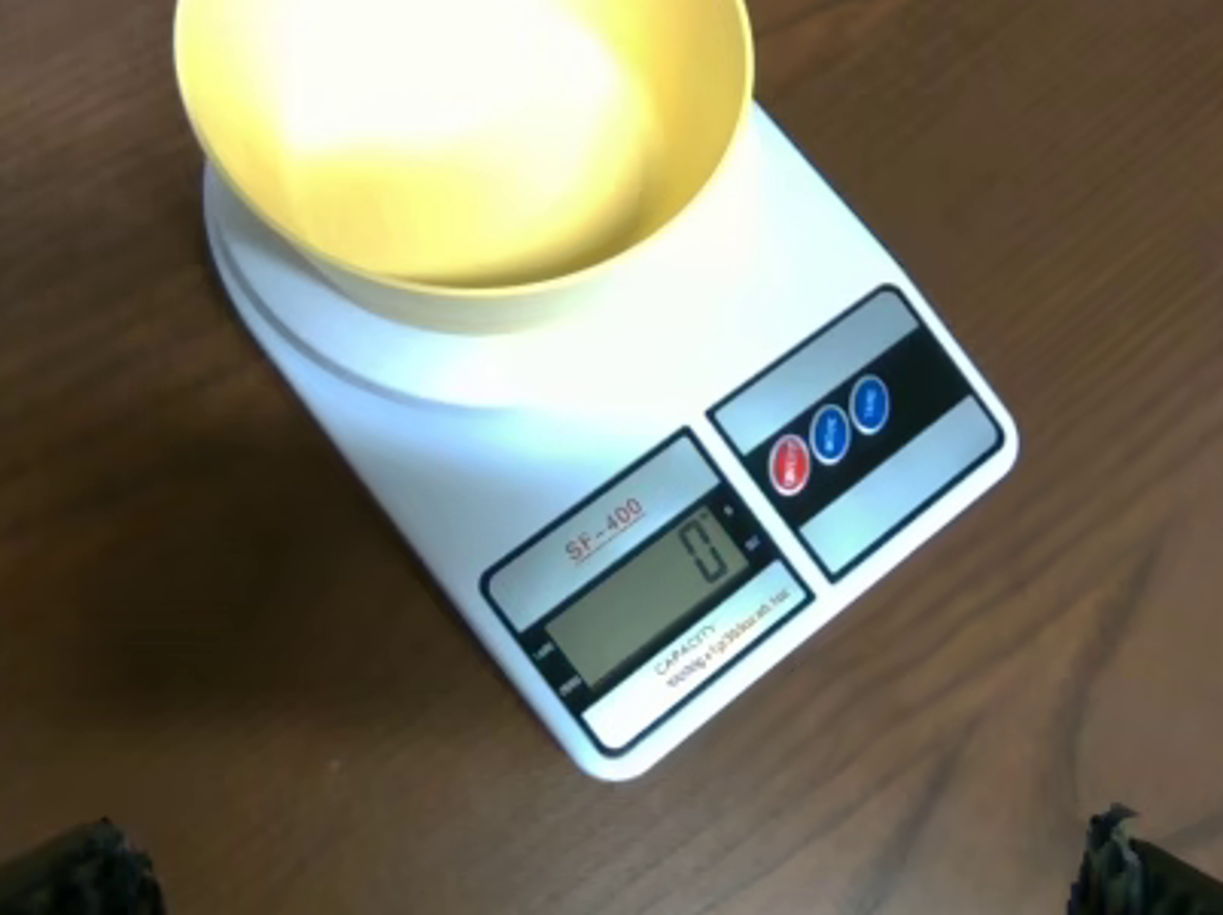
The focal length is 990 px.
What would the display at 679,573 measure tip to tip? Approx. 51 mm
